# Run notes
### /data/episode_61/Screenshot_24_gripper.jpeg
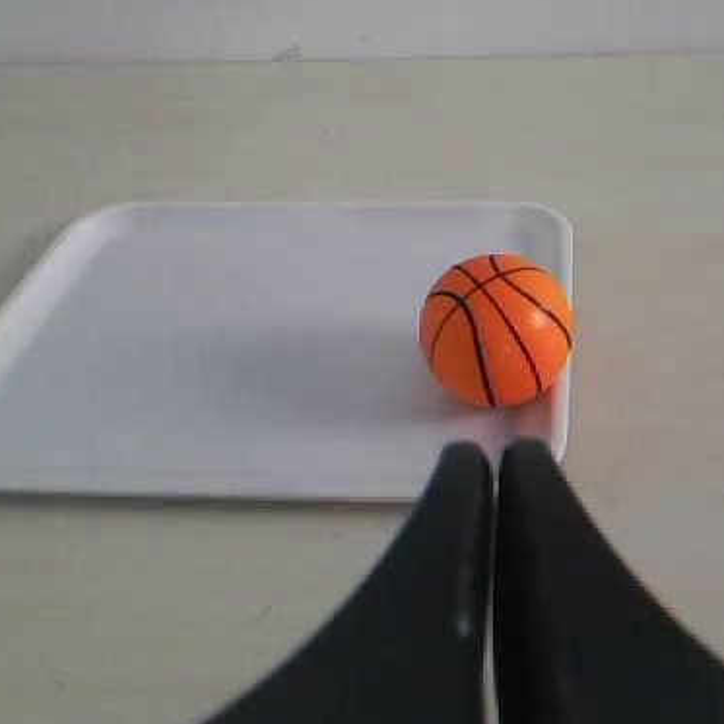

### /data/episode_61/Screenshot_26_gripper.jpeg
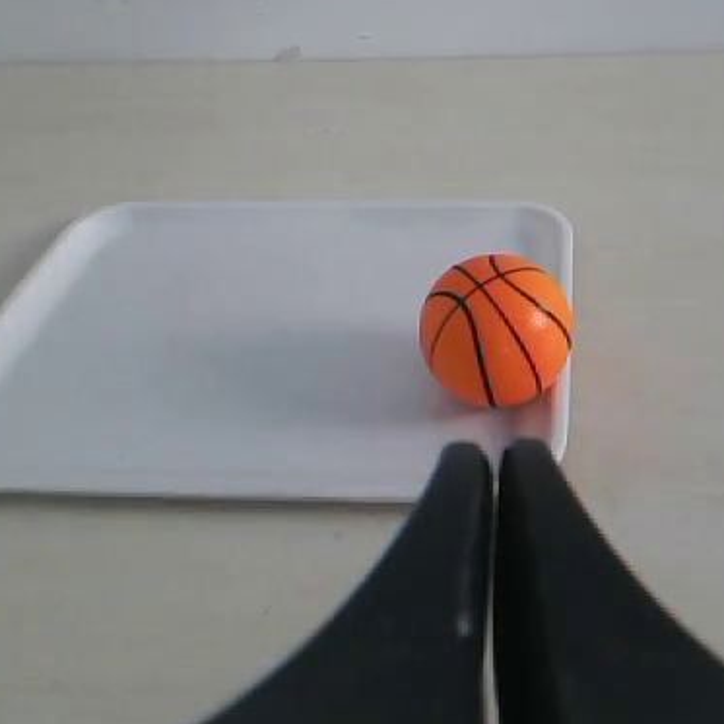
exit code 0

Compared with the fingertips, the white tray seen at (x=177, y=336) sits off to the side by 5.7 in left.
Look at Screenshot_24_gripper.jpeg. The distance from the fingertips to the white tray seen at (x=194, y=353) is 13.2 in.
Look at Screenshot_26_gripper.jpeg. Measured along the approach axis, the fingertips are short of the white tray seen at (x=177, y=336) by 11.7 in.
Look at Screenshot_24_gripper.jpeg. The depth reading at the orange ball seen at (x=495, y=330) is 13.7 in.
